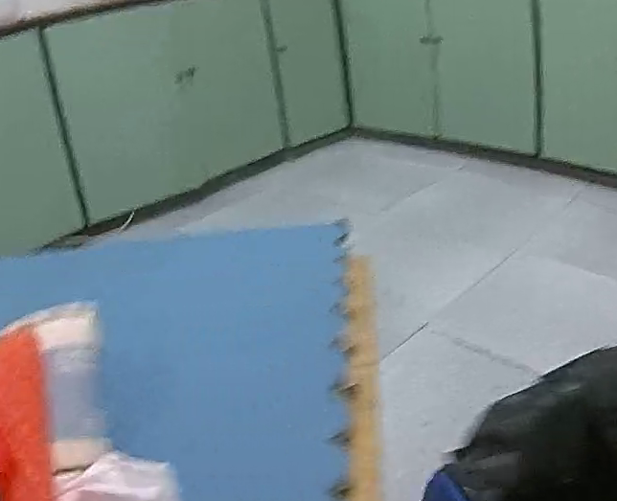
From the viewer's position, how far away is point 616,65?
180.5cm

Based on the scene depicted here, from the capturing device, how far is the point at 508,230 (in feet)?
5.67

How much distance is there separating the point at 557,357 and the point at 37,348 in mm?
1132

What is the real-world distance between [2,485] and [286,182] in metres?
2.14

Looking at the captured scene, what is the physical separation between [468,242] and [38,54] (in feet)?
4.67

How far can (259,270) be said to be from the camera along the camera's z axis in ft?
1.47

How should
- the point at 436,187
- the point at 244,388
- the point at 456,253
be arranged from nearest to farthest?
the point at 244,388
the point at 456,253
the point at 436,187

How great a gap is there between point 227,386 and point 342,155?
228.9cm

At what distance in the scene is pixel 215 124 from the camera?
7.229 ft

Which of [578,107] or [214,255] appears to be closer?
[214,255]

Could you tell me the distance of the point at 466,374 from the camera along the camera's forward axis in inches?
44.69

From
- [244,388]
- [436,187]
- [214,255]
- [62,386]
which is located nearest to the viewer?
[62,386]

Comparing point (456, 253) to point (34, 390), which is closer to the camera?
point (34, 390)

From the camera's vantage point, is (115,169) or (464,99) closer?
(115,169)

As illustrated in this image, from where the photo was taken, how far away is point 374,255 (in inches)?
65.31

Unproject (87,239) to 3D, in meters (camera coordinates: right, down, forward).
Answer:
(-0.753, -0.048, 1.919)

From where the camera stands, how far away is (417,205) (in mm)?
1961

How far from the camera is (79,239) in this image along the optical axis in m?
1.90

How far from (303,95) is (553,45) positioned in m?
1.10

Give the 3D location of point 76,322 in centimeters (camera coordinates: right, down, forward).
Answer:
(-10.9, 3.3, 26.0)

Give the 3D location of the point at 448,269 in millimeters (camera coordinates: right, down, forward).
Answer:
(374, 46, 1533)

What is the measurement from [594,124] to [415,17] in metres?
0.85

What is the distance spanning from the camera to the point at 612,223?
5.649 ft
